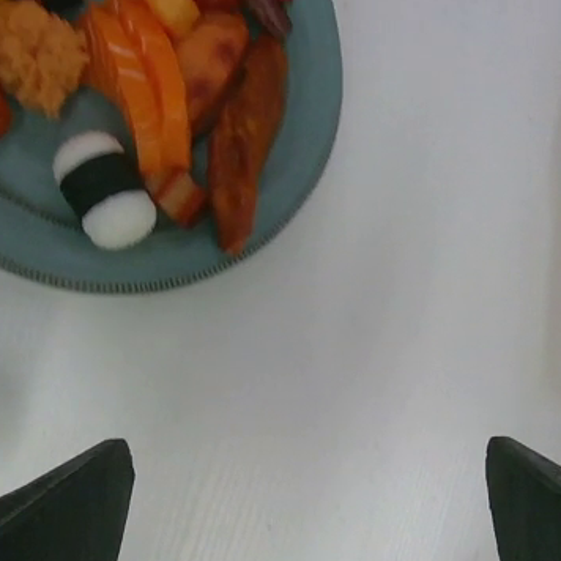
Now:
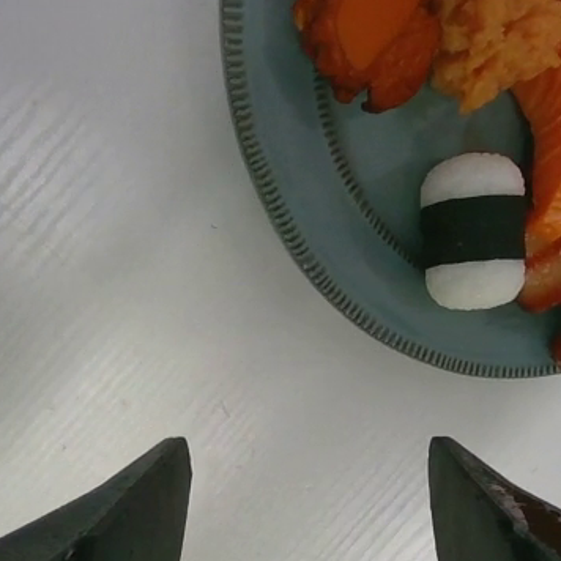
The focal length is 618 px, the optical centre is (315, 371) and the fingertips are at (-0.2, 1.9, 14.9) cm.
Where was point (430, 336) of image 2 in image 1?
[121, 274]
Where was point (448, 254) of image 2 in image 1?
[85, 210]
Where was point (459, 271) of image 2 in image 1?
[93, 216]
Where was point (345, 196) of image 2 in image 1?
[7, 206]
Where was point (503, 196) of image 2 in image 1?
[102, 156]
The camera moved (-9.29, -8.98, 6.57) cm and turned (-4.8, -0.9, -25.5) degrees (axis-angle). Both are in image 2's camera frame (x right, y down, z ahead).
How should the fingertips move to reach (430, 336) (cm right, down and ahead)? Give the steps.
Same point in image 1: (121, 274)
Lens distortion: small
Without the rotation = (121, 274) rotated by (4.8, 0.9, 25.5) degrees = (200, 148)
Disparity in x = 200 − 430 = -230 px
Pixels from centre = 200 − 315 = -115 px
Depth = (focal length × move right − pixels from centre × move ahead) ÷ disparity = (618 × (-9.29) − (-115) × 6.57) ÷ (-230) = (-5741.22 − (-755.55)) ÷ (-230) = -4985.67 ÷ (-230) = 21.7 cm
Right of the camera = (x − centre x) × depth ÷ focal length = (430 − 315) × 21.7 ÷ 618 = 4.0 cm
Down from the camera = (y − centre y) × depth ÷ focal length = (336 − 371) × 21.7 ÷ 618 = -1.2 cm
Offset = (right, down, depth) − fingertips = (4.0, -1.2, 21.7) − (-0.2, 1.9, 14.9) = (4.2, -3.1, 6.8) cm
Would closing now pinch that exact spot? no
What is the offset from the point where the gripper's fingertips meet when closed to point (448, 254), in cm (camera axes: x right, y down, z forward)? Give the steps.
Same point in image 1: (85, 210)
Lens distortion: small
Without the rotation = (85, 210) rotated by (4.8, 0.9, 25.5) degrees = (194, 71)
Disparity in x = 194 − 448 = -254 px
Pixels from centre = 194 − 315 = -121 px
Depth = (focal length × move right − pixels from centre × move ahead) ÷ disparity = (618 × (-9.29) − (-121) × 6.57) ÷ (-254) = (-5741.22 − (-794.97)) ÷ (-254) = -4946.25 ÷ (-254) = 19.5 cm
Right of the camera = (x − centre x) × depth ÷ focal length = (448 − 315) × 19.5 ÷ 618 = 4.2 cm
Down from the camera = (y − centre y) × depth ÷ focal length = (254 − 371) × 19.5 ÷ 618 = -3.7 cm
Offset = (right, down, depth) − fingertips = (4.2, -3.7, 19.5) − (-0.2, 1.9, 14.9) = (4.4, -5.6, 4.6) cm
Would closing now pinch that exact spot? no
